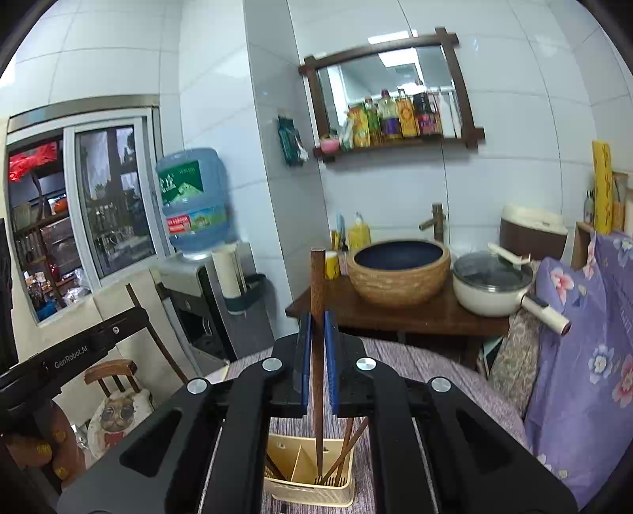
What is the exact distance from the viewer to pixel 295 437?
25.0 centimetres

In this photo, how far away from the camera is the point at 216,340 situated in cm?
88.0

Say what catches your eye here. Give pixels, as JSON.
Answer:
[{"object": "floral cloth", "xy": [586, 356]}]

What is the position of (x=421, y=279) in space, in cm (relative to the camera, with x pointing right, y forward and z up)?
(31.6, 69.2, -7.3)

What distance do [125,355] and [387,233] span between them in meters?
1.310

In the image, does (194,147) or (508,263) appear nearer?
(508,263)

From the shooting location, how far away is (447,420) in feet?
0.165

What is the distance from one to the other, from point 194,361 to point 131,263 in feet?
1.877

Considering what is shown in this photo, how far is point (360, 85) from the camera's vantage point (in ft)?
2.982

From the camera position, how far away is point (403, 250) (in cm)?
98.5

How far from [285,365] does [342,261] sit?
102.6cm

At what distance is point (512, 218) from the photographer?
2.148 feet

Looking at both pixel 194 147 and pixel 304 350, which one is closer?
pixel 304 350

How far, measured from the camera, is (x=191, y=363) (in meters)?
1.027

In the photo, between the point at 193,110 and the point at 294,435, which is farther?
the point at 193,110

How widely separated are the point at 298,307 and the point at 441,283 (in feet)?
1.738

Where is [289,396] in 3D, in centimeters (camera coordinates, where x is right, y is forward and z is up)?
(-0.9, 6.7, -4.5)

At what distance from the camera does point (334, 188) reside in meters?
1.161
